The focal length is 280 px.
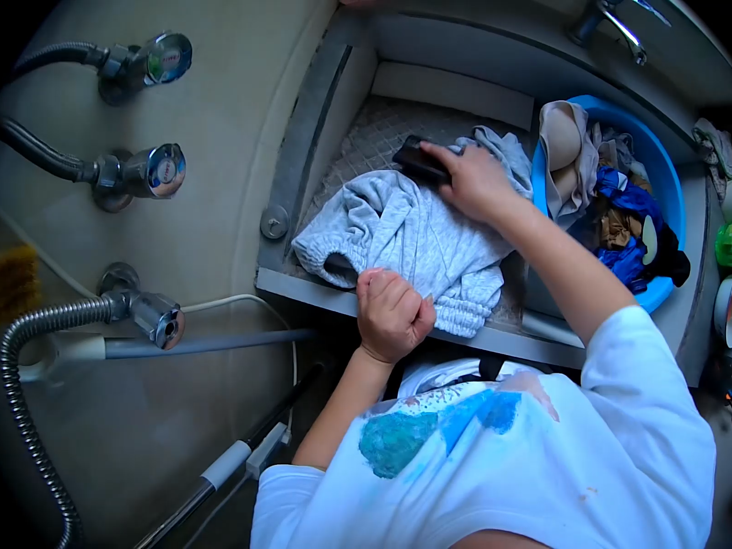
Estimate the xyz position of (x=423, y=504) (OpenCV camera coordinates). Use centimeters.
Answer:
(3.7, 16.2, 14.6)

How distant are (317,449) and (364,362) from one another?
135 mm

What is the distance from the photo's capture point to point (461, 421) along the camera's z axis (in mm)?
219

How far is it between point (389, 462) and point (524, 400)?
12.8 cm

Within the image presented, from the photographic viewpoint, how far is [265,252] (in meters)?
0.385

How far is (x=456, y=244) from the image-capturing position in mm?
345

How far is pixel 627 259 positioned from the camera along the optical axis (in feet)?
1.040

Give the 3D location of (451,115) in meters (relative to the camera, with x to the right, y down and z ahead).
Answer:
(0.157, -0.309, 0.463)

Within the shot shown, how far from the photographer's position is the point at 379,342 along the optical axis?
0.311 m

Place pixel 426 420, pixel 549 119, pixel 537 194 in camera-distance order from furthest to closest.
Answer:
pixel 537 194 > pixel 549 119 > pixel 426 420

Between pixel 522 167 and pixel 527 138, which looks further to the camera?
pixel 527 138

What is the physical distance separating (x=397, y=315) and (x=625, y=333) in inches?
9.27

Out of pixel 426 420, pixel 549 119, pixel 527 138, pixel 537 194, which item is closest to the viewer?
pixel 426 420

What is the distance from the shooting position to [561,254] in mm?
248

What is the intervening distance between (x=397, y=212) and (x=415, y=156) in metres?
0.098

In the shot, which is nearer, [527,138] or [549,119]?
[549,119]

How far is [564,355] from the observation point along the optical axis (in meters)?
0.312

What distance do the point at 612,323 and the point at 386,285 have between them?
24.5 centimetres

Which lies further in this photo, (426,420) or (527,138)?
(527,138)

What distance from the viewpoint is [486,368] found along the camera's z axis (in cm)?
31.7

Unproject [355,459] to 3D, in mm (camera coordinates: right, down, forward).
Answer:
(-12, 163, 210)

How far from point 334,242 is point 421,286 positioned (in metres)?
0.116

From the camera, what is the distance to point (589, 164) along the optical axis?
0.317 meters
